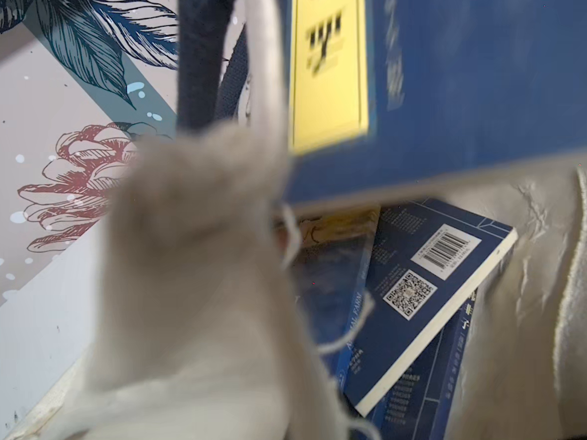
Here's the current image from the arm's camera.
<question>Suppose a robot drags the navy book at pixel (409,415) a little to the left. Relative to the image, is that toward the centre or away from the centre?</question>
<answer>Toward the centre.</answer>
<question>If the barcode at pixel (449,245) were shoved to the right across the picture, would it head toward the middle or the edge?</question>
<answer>The edge.</answer>
